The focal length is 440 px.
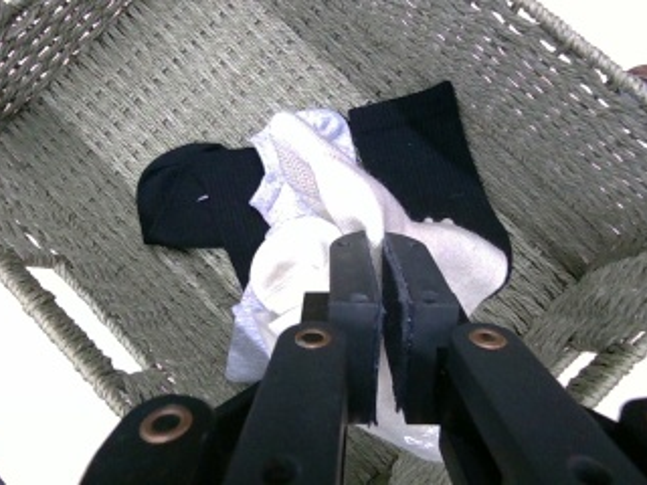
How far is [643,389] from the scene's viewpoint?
10.90 inches

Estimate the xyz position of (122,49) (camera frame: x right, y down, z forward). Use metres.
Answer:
(-0.152, -0.146, 0.334)

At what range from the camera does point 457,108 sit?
30.5cm

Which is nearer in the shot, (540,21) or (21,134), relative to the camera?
(540,21)

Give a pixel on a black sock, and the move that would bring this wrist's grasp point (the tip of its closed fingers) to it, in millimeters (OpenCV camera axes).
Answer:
(201, 203), offset (-95, -34, 192)

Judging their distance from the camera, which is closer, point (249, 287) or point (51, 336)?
point (51, 336)

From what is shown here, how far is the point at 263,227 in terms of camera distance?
0.295m

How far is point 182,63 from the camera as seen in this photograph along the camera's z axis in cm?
32.9

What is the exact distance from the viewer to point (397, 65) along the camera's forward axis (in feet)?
1.018

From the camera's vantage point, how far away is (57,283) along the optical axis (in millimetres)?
254

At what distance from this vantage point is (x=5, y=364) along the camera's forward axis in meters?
0.324

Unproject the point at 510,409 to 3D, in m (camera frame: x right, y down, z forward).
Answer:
(0.025, 0.022, 0.057)

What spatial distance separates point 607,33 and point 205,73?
29.0 cm

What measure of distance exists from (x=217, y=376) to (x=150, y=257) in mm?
97

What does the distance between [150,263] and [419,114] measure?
215 mm

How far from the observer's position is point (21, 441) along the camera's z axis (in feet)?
1.042

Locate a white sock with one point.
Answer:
(312,172)

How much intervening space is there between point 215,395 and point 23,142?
0.241 meters

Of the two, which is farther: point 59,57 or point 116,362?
point 59,57
